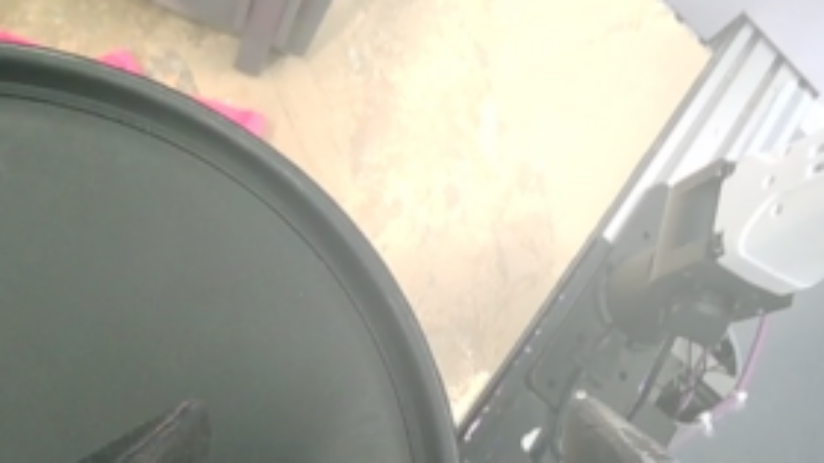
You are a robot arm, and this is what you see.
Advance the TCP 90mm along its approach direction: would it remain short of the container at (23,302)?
No
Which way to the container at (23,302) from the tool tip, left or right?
left
